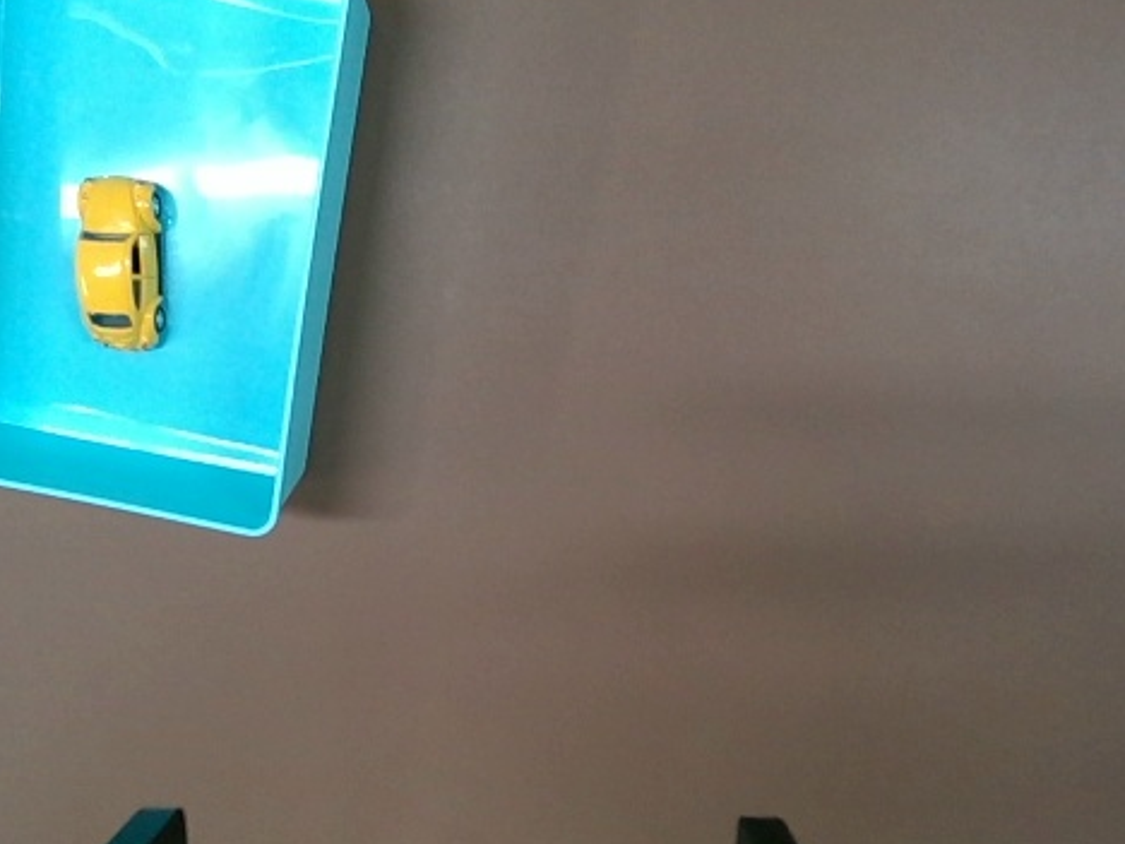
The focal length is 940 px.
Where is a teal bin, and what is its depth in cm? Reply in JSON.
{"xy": [42, 61], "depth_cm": 57.4}
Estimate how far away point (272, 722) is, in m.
0.676
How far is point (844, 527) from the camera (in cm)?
63.4
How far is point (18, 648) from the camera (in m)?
0.666
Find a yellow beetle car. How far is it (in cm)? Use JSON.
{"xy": [121, 296], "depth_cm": 56.6}
